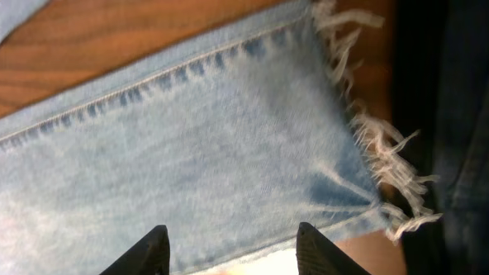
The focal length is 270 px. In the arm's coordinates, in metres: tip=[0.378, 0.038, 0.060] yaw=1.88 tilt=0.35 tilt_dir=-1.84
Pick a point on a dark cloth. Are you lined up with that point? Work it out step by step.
Dark cloth: at (443, 82)
Going straight down, the gripper lands at: (266, 179)
Offset right in the image ≈ 0.074 m
Offset up in the image ≈ 0.056 m
Image right, in the arm's axes = (cos(yaw), sin(yaw)) = (cos(1.88), sin(1.88)) = (-0.304, 0.953)
Image up, in the arm's axes = (-sin(yaw), cos(yaw)) = (-0.953, -0.304)
Move = offset right * image right + offset up * image up = 0.074 * (-0.304, 0.953) + 0.056 * (-0.953, -0.304) = (-0.076, 0.053) m
Goal = tip + move = (0.378, 0.038) + (-0.076, 0.053) = (0.302, 0.091) m
Length of the move = sqrt((-0.076)^2 + 0.053^2) = 0.093 m
Lined up (within 0.02 m)? 0.093 >= 0.02, so no
